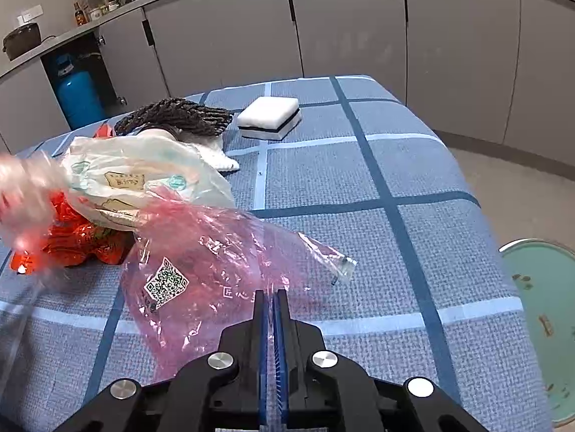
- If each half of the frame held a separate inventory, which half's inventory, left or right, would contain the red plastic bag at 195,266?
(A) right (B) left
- B
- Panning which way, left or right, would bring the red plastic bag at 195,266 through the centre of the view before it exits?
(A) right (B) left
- B
